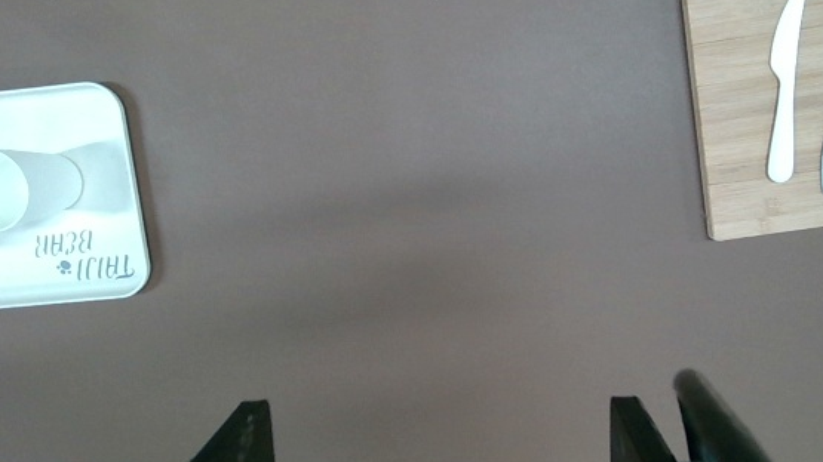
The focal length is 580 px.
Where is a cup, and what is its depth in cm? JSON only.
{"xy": [40, 184], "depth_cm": 51.9}
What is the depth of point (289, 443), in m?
0.61
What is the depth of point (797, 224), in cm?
54.2
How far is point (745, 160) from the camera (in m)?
0.54
